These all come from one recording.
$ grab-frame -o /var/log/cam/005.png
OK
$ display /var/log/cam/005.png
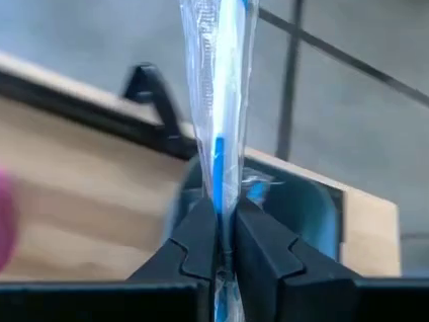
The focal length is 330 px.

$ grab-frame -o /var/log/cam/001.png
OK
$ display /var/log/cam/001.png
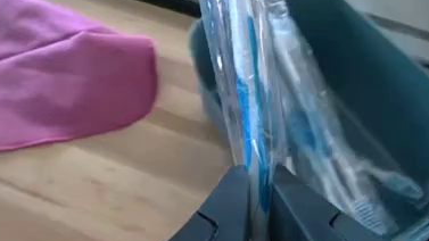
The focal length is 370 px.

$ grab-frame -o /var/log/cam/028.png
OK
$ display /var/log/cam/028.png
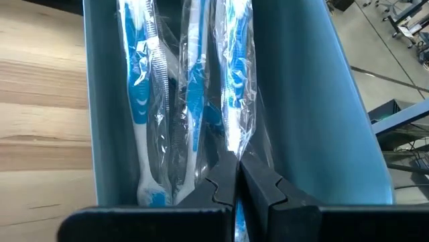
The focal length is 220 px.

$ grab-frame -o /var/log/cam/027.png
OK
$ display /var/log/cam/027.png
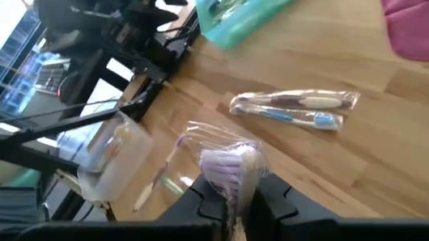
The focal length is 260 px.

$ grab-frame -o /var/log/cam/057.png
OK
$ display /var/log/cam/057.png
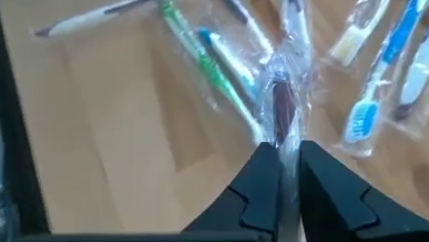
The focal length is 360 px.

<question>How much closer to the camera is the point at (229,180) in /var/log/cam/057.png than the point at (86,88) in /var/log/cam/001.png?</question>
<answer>0.06 m</answer>
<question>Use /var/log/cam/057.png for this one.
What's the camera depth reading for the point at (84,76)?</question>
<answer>0.31 m</answer>
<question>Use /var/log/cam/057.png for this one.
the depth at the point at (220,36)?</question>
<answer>0.28 m</answer>
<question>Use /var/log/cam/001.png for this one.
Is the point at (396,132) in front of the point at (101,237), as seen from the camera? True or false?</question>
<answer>False</answer>
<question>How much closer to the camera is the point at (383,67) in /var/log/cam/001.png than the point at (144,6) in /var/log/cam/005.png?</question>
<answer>1.21 m</answer>
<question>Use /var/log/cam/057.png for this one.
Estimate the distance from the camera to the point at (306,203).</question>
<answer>0.09 m</answer>
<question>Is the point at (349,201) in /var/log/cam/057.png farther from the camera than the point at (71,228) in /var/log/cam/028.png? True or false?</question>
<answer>True</answer>
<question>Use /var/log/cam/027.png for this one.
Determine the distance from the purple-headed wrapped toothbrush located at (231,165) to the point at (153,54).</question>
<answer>0.60 m</answer>
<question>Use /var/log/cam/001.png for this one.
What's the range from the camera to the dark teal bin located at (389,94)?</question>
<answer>0.30 m</answer>
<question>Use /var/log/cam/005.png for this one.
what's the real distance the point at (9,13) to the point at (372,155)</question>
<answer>1.95 m</answer>
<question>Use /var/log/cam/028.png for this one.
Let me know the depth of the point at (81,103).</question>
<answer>0.16 m</answer>
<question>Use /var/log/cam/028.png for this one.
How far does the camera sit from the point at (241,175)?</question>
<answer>0.09 m</answer>
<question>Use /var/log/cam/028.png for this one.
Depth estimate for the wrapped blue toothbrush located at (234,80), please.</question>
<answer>0.12 m</answer>
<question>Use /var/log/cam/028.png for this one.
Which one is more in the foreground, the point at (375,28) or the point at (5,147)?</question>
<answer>The point at (5,147)</answer>
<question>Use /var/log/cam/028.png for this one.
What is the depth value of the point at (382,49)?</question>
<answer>3.67 m</answer>
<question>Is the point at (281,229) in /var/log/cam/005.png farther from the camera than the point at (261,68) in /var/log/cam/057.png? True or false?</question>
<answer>False</answer>
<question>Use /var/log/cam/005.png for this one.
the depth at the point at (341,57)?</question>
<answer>2.13 m</answer>
